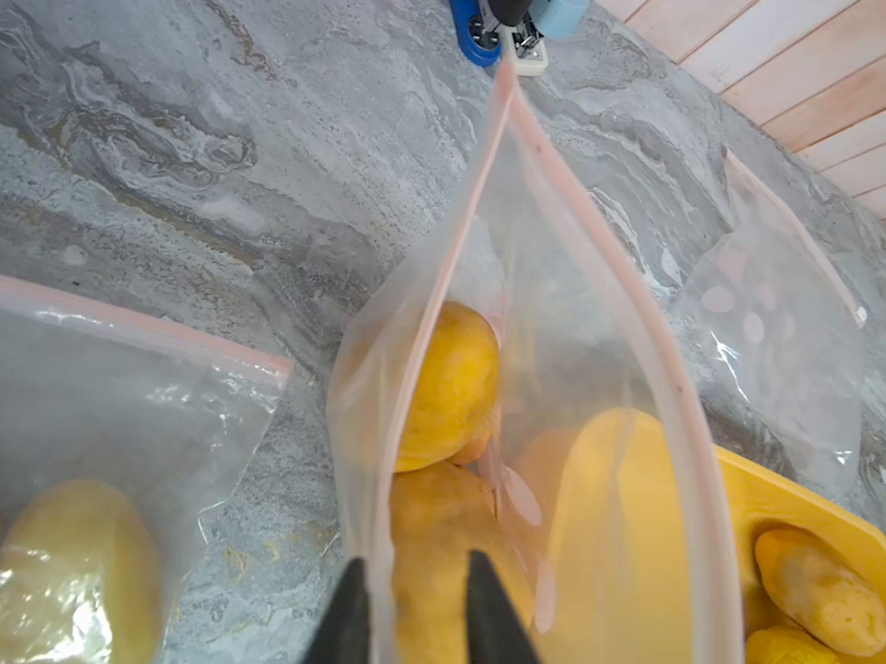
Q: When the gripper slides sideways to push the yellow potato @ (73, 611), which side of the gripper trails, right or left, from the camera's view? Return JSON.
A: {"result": "right"}
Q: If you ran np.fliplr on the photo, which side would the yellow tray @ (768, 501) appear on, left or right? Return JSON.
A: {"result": "left"}
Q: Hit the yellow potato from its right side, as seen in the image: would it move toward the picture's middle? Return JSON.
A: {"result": "no"}
